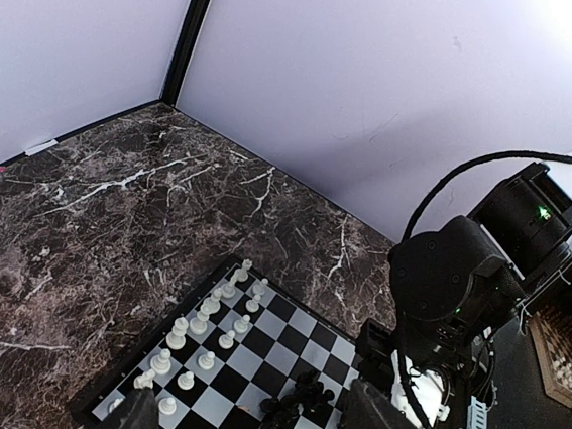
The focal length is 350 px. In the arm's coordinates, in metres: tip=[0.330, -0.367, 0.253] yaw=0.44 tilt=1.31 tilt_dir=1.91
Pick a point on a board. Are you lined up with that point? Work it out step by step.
Board: at (263, 370)
Where the gripper would land if it went straight down: below the picture
Offset right in the picture ≈ 0.097 m
Offset up in the picture ≈ 0.124 m
Picture right, in the arm's axes = (cos(yaw), sin(yaw)) = (cos(0.44), sin(0.44)) = (0.905, 0.426)
Picture up, in the arm's axes = (-sin(yaw), cos(yaw)) = (-0.426, 0.905)
Move = offset right * picture right + offset up * picture up = 0.097 * (0.905, 0.426) + 0.124 * (-0.426, 0.905) = (0.035, 0.154) m
Target = tip + move = (0.330, -0.367) + (0.035, 0.154) = (0.365, -0.213) m
Distance to move = sqrt(0.035^2 + 0.154^2) = 0.158 m
Lined up (within 0.02 m)? 0.158 >= 0.02, so no
